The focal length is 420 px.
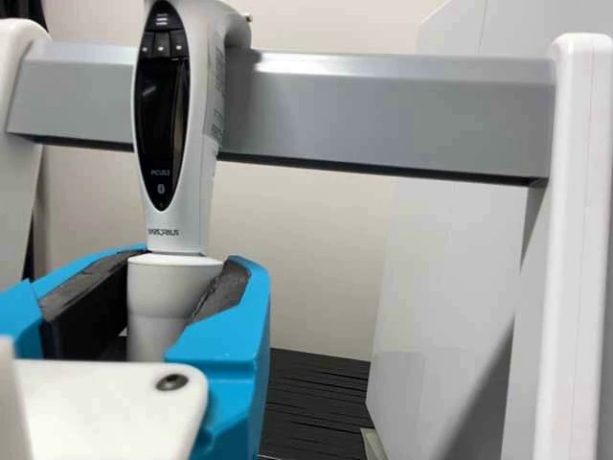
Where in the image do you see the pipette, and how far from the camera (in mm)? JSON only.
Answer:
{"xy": [177, 124], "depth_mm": 119}

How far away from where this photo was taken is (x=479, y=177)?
175 millimetres

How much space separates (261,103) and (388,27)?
730 mm

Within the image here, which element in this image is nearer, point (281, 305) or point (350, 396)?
point (350, 396)

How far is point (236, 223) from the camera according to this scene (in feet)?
2.883

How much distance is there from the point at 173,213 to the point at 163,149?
0.060 feet

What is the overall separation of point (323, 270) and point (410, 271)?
0.462 meters

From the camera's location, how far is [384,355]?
448mm

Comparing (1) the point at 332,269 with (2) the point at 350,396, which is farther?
(1) the point at 332,269

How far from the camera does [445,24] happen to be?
370 mm

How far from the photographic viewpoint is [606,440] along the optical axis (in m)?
0.177

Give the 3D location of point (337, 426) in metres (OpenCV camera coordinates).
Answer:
(0.039, 0.246, 0.527)

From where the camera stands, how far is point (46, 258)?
0.978 metres

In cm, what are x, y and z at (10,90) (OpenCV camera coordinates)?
(-14.4, -6.8, 20.6)

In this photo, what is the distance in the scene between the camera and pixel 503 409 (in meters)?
0.241

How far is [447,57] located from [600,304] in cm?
11.2

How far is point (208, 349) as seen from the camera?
76 mm

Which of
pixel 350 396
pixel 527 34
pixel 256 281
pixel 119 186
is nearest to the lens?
pixel 256 281
